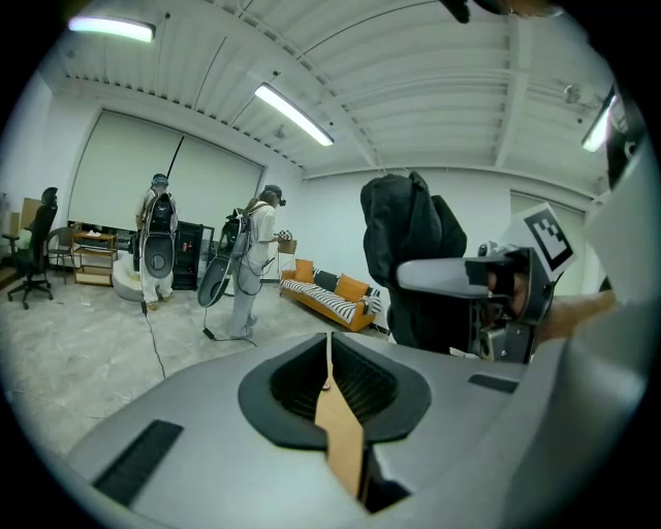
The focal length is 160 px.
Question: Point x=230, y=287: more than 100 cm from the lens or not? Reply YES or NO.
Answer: YES

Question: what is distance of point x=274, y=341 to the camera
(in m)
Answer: 1.510 m

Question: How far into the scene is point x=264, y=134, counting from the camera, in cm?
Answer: 233.2 cm

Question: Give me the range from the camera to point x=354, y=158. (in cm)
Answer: 266.3 cm

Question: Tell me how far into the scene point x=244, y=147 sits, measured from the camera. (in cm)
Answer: 241.7 cm

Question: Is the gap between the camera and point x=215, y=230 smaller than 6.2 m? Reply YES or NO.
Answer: YES

